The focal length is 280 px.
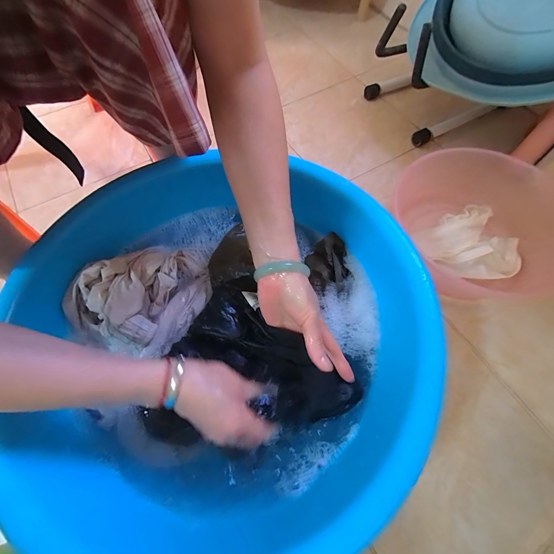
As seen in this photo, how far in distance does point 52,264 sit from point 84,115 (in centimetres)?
60.3

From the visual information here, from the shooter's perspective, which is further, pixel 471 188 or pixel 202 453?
pixel 471 188

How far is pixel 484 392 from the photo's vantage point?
0.435 metres

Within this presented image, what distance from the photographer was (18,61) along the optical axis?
0.251 meters

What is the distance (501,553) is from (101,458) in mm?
498

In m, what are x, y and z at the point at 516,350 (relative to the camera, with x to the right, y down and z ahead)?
(0.399, 0.122, 0.467)

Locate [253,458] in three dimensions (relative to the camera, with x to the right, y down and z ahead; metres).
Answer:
(-0.030, 0.226, 0.350)

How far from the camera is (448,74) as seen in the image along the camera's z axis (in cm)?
52.6

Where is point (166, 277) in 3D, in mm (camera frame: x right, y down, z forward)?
(-161, 0, 411)

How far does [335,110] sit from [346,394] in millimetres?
703

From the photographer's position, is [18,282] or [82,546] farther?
[18,282]

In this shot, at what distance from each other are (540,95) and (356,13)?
71.7 centimetres

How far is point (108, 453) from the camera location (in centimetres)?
33.7

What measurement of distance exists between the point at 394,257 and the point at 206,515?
36.3 centimetres

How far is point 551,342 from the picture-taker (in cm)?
47.5

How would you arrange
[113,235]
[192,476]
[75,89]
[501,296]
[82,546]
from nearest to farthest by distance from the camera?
[82,546]
[75,89]
[192,476]
[113,235]
[501,296]

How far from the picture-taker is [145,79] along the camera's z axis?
0.256 meters

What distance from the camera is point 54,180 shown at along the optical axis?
2.062ft

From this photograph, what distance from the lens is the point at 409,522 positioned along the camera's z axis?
0.363m

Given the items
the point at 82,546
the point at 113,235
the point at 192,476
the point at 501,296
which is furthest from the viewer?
the point at 501,296

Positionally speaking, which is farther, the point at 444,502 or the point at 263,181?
the point at 444,502

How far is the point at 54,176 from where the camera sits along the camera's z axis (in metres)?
0.631

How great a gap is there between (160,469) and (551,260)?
0.691m
